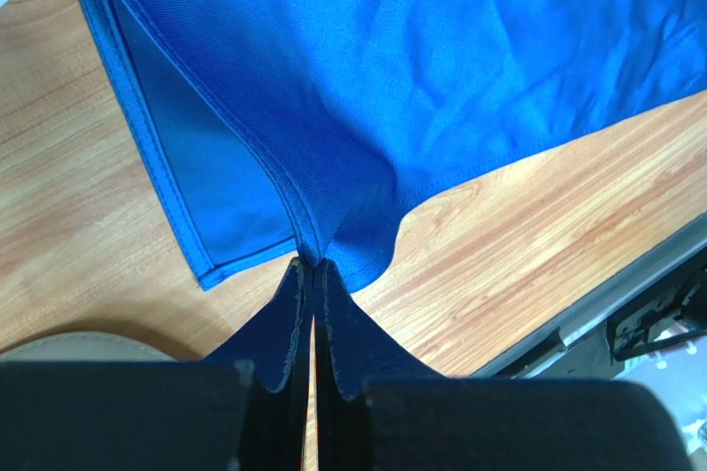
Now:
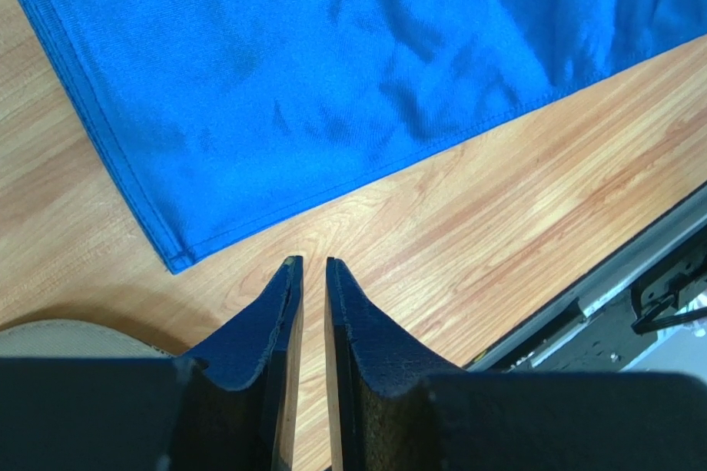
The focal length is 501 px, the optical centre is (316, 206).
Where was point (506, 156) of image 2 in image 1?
[515, 196]
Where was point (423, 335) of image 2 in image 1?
[421, 357]
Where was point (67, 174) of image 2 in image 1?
[119, 193]
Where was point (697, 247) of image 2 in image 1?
[668, 287]
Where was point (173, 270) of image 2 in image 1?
[204, 287]
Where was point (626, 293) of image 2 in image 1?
[602, 326]
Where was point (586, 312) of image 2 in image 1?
[566, 341]
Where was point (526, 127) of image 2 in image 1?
[536, 171]
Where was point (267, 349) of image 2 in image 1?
on the gripper
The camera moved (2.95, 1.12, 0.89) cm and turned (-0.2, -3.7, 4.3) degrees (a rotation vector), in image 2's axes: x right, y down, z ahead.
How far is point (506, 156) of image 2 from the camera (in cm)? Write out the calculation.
In image 1: (515, 196)
Lens distortion: small
Corrected for the turn = (515, 196) rotated by (0.2, 3.7, -4.3) degrees = (552, 177)
Disparity in x = 552 - 506 = 46 px
Pixels from centre = 552 - 316 = 236 px
Depth = (focal length * move right - pixels from centre * move ahead) / disparity = (501 * 2.95 - 236 * 0.89) / 46 = (1477.95 - 210.04) / 46 = 1267.91 / 46 = 27.6 cm
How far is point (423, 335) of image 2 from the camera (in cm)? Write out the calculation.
In image 1: (421, 357)
Lens distortion: small
Corrected for the turn = (421, 357) rotated by (0.2, 3.7, -4.3) degrees = (466, 348)
Disparity in x = 466 - 423 = 43 px
Pixels from centre = 466 - 316 = 150 px
Depth = (focal length * move right - pixels from centre * move ahead) / disparity = (501 * 2.95 - 150 * 0.89) / 43 = (1477.95 - 133.5) / 43 = 1344.45 / 43 = 31.3 cm
